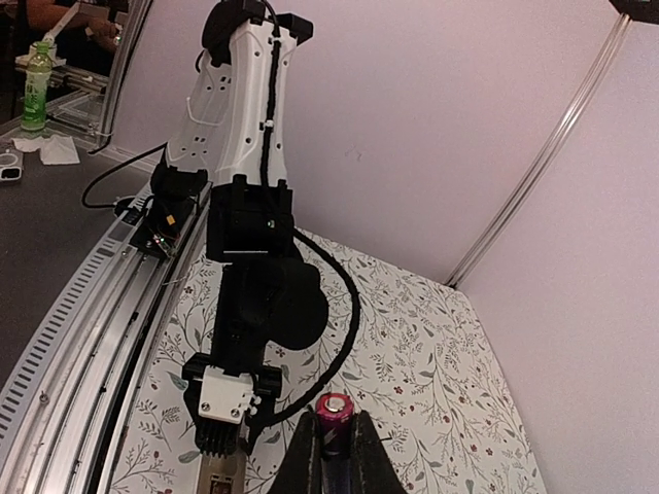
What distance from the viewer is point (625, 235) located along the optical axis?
53.9 centimetres

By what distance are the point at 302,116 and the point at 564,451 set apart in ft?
2.906

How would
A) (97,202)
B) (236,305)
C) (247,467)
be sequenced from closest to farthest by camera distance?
(236,305) < (247,467) < (97,202)

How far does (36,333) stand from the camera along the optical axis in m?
0.317

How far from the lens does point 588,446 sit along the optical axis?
45.0cm

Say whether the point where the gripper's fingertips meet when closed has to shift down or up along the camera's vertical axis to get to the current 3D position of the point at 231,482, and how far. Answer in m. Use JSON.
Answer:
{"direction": "down", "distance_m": 0.193}

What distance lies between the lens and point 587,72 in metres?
0.676

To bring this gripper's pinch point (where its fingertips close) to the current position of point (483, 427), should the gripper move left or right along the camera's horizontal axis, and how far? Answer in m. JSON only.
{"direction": "right", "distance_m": 0.282}

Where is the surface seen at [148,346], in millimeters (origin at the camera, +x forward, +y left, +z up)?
(404, 238, -133)

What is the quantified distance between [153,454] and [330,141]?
0.686 meters

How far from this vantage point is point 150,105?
67.7cm

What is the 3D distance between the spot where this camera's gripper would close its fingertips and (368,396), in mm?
456

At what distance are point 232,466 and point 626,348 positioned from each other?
0.666 meters

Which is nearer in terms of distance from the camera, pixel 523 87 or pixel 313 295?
pixel 313 295

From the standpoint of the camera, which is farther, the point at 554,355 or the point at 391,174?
the point at 391,174

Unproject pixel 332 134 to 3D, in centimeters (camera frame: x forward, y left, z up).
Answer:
(76.2, -0.3, 24.7)

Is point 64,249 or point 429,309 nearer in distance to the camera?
point 64,249

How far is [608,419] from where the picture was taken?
1.446ft

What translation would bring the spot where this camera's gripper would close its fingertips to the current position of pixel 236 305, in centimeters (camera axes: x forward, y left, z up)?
(22.3, 9.0, -0.4)

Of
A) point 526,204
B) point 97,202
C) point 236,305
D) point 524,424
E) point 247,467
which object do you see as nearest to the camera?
point 236,305

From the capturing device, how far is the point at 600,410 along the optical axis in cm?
46.3

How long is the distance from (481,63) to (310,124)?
0.420 metres

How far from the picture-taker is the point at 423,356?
0.648 metres

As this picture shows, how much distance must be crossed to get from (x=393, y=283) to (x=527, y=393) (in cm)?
40.8

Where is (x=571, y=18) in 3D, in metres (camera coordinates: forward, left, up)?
(0.597, -0.595, 0.559)

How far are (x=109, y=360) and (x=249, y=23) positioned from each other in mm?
418

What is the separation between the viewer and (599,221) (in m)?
0.610
